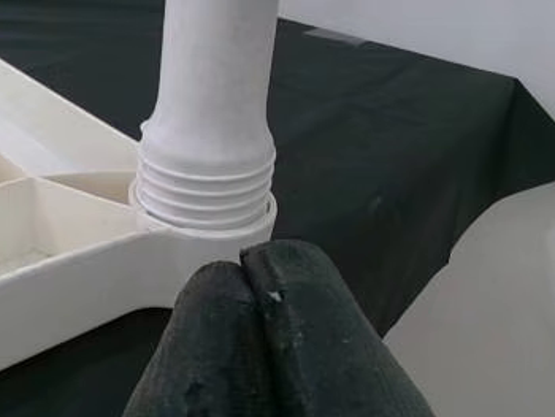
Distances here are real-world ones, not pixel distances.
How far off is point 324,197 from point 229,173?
5.52 inches

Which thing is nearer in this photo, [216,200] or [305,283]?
[305,283]

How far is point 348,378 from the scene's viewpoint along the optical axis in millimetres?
66

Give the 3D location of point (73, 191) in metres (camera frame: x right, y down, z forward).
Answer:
(-0.076, -0.007, 0.236)

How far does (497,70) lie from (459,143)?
0.17 metres

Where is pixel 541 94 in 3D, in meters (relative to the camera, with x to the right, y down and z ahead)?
(0.228, -0.099, 0.586)

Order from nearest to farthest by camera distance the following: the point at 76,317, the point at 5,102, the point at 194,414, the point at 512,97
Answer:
1. the point at 194,414
2. the point at 76,317
3. the point at 5,102
4. the point at 512,97

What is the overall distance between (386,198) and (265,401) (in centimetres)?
31.8

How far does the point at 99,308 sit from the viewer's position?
0.21 metres

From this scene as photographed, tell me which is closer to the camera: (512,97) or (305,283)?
(305,283)

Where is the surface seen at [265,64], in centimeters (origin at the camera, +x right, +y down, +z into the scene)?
(-0.4, -5.0, 22.3)

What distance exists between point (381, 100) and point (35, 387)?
391 millimetres

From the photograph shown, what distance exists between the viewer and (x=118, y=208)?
0.23 meters

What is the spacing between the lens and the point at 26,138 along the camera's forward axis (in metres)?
0.32

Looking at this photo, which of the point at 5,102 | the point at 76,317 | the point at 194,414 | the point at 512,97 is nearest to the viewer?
the point at 194,414

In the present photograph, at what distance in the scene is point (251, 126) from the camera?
226 millimetres

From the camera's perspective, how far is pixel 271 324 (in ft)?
0.24

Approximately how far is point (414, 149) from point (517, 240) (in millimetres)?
248

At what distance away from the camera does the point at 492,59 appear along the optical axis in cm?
60.0

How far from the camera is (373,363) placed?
6.9cm

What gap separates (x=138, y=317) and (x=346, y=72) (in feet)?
1.30

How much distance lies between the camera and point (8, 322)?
7.42 inches
